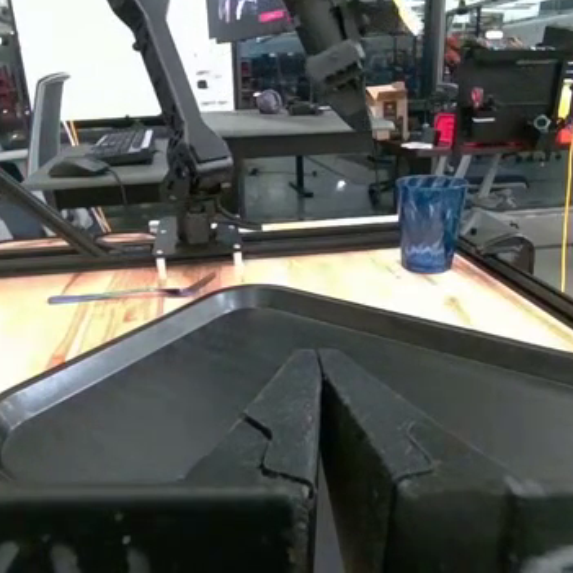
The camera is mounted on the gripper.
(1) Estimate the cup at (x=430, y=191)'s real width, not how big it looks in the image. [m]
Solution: Approx. 0.071 meters.
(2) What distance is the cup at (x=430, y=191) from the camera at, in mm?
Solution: Approx. 656 millimeters.
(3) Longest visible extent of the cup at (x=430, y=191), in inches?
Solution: Approx. 4.9 inches.
